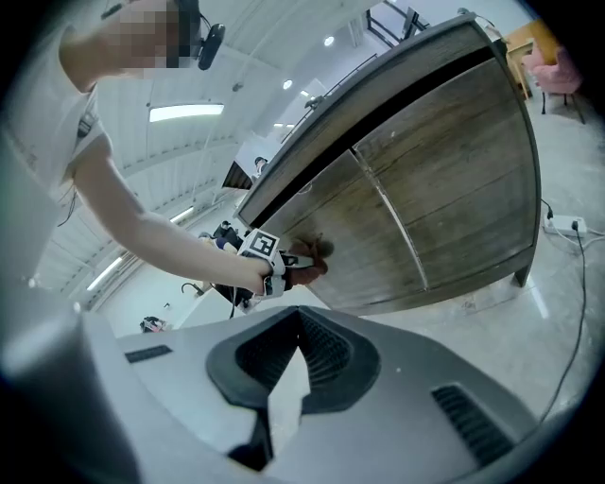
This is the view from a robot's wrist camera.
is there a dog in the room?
no, there's no dog to be seen.

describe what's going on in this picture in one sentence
a person in a white top is reaching toward the front of a wooden cabinet with a device strapped to their wrist, in a bright room with a white ceiling.

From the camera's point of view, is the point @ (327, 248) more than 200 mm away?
Yes

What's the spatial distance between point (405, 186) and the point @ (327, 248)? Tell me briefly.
About 242 mm.

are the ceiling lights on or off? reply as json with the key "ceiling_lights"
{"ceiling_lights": "on"}

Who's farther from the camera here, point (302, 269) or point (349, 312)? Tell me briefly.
Point (349, 312), it's more distant.

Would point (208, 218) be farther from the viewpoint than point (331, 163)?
Yes

